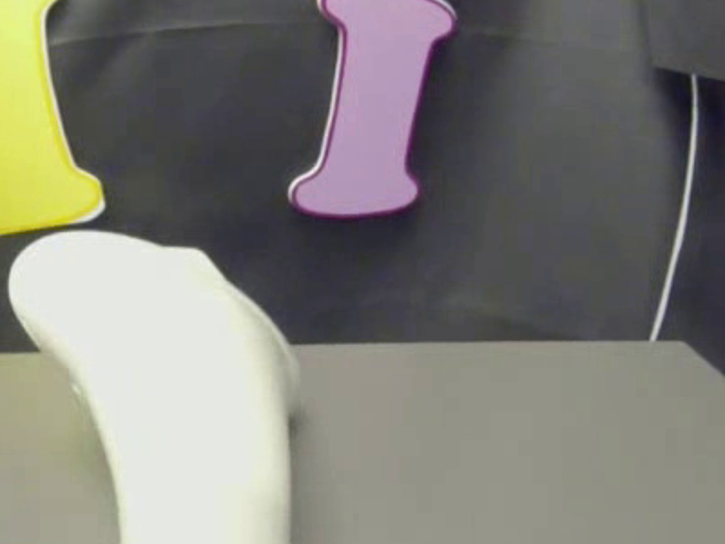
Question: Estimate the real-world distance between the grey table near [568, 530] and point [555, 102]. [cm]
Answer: approx 53.2 centimetres

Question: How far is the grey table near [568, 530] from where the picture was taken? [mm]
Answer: Estimated at 207 millimetres.

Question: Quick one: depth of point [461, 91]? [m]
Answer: Around 0.618 metres.

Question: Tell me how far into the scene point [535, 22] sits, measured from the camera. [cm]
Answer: Looks like 57.9 centimetres.

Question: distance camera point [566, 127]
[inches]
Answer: 24.2 inches.

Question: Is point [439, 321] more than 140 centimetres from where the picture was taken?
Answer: no

